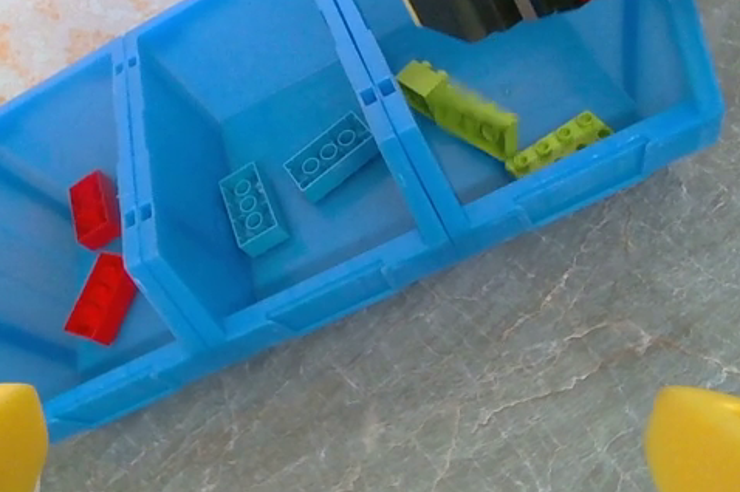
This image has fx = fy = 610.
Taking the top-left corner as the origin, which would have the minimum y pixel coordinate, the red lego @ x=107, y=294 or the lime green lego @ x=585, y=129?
the lime green lego
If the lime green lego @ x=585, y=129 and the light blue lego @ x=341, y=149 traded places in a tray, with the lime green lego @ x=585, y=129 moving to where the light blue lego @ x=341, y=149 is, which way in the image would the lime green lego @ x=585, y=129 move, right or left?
left
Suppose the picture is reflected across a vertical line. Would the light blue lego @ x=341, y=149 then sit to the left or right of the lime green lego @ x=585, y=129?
right
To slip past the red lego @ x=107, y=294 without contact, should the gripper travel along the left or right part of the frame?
right
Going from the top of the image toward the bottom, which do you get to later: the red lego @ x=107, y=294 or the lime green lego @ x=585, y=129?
the red lego
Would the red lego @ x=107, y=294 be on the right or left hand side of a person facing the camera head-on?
right
